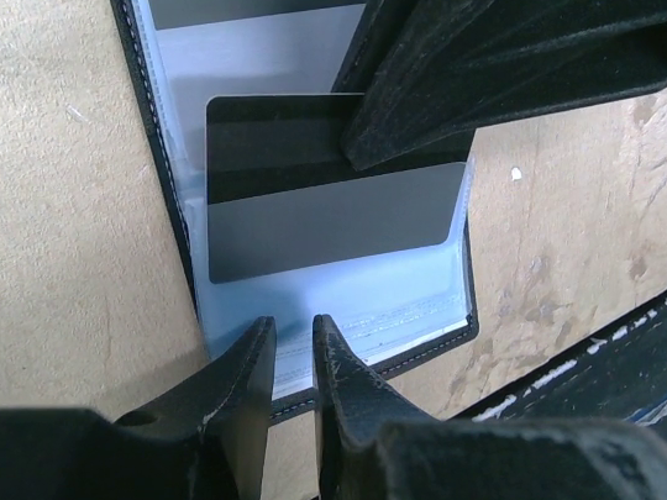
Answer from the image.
Input: From where the camera stands, is the point at (310, 173) or the point at (597, 300) closer?
Output: The point at (310, 173).
Input: What's the distance from my viewpoint to the point at (547, 238) (inches)?
Output: 8.3 in.
Input: What's the range from the camera to the dark credit card at (325, 209) (inches)?
Output: 5.6 in.
